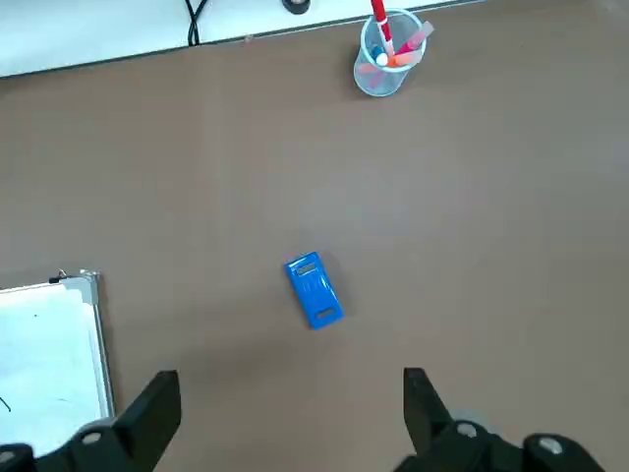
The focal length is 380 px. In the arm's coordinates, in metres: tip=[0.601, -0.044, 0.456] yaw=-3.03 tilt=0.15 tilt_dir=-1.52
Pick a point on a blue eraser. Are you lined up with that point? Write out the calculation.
Blue eraser: pixel (307, 274)
Going straight down, the gripper lands at: (308, 284)
Gap right in the image ≈ -0.002 m
Gap up in the image ≈ 0.014 m
Image right, in the arm's axes = (cos(yaw), sin(yaw)) = (cos(-3.03), sin(-3.03)) = (-0.994, -0.111)
Image up, in the arm's axes = (-sin(yaw), cos(yaw)) = (0.111, -0.994)
Move = gap right * image right + gap up * image up = -0.002 * (-0.994, -0.111) + 0.014 * (0.111, -0.994) = (0.004, -0.014) m
Target = tip + move = (0.601, -0.044) + (0.004, -0.014) = (0.605, -0.058) m
Length of the move = sqrt(0.004^2 + (-0.014)^2) = 0.015 m
Lined up (within 0.02 m)? 0.015 < 0.02, so yes
